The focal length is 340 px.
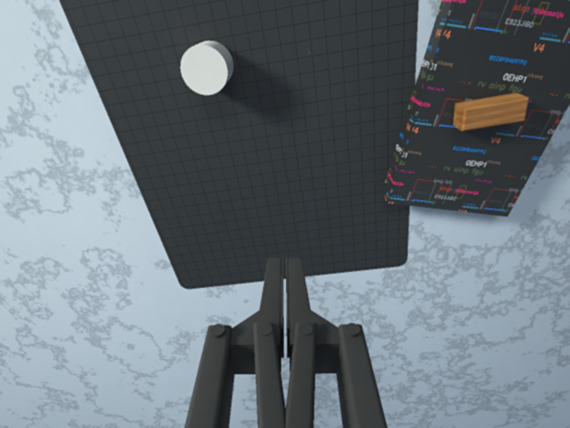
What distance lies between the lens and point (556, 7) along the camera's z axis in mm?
239

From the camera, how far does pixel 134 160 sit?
1.073ft

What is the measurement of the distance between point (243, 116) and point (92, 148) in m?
0.15

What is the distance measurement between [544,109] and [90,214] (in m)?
0.43

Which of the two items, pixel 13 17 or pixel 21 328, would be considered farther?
pixel 21 328

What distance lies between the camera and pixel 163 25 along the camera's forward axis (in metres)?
0.27

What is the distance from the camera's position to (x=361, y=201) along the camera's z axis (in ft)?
1.14

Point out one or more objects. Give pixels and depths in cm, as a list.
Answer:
- cylinder [207,67]: 25.3 cm
- book [476,69]: 26.1 cm
- block [490,111]: 25.9 cm

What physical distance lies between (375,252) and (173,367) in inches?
13.43

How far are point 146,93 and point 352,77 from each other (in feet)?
0.58

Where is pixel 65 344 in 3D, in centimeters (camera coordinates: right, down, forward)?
(-30.5, 18.1, 47.3)

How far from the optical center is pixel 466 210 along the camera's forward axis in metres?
0.33

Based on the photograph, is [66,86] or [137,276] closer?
[66,86]

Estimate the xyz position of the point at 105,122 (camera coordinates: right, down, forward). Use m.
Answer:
(-0.163, -0.083, 0.308)

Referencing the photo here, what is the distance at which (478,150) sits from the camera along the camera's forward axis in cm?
29.5

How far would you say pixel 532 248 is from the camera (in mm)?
377

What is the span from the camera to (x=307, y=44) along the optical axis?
0.27m

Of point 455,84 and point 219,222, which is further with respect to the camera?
point 219,222
